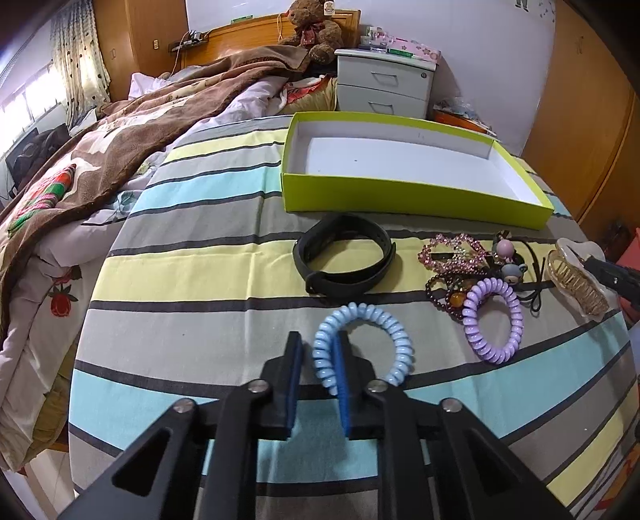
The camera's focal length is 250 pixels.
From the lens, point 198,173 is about 22.7 cm away.
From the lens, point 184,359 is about 12.0 cm away.
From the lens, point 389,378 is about 11.3 cm away.
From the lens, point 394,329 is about 12.9 cm away.
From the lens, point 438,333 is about 12.9 cm away.
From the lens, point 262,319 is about 13.5 cm away.
